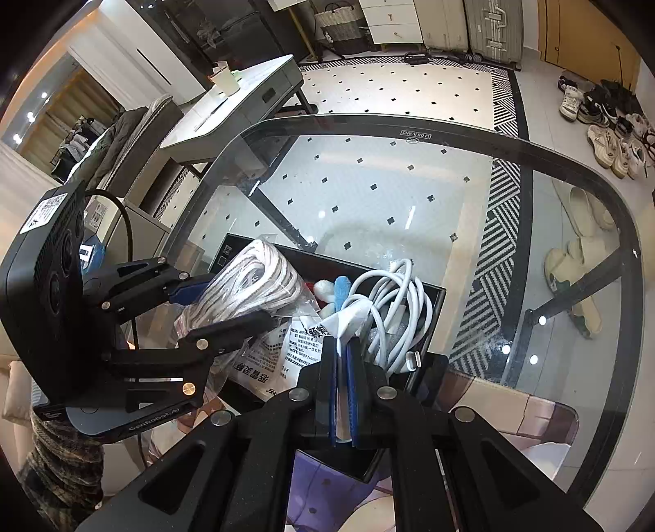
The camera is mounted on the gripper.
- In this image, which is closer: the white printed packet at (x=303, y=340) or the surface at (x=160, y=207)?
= white printed packet at (x=303, y=340)
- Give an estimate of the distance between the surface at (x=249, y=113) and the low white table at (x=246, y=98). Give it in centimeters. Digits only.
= 6.7
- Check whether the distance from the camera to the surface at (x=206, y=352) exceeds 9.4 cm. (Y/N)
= Y
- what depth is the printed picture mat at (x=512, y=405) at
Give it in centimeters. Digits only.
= 15.0
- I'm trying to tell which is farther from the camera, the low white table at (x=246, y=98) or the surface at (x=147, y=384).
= low white table at (x=246, y=98)
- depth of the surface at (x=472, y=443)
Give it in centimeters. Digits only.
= 5.3
